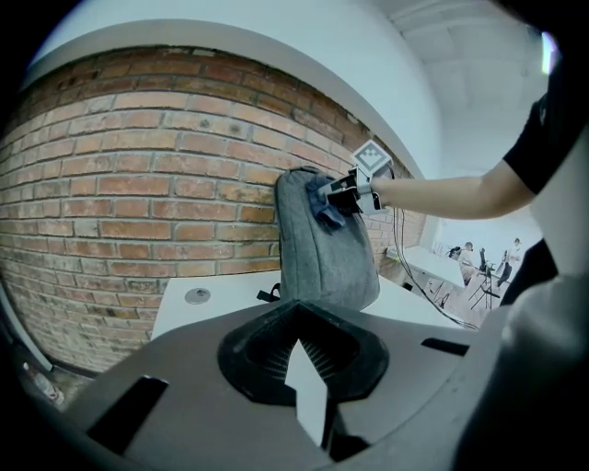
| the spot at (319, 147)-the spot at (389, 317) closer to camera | The spot at (389, 317) |
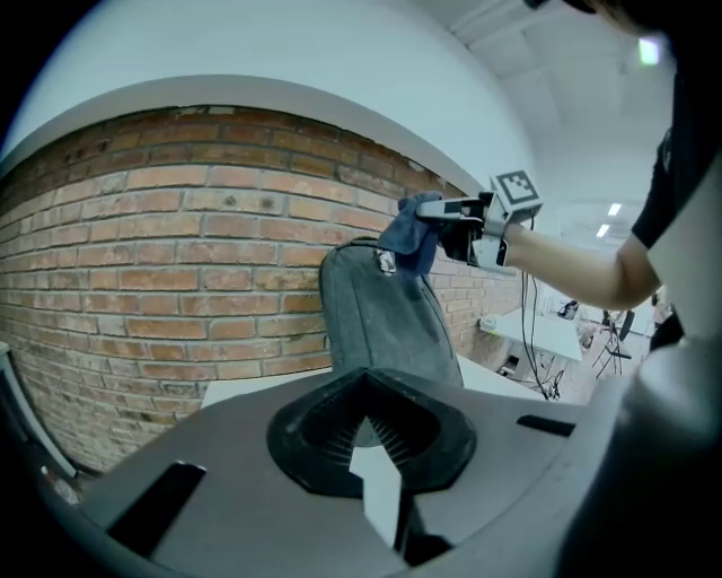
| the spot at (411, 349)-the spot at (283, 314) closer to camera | The spot at (411, 349) |
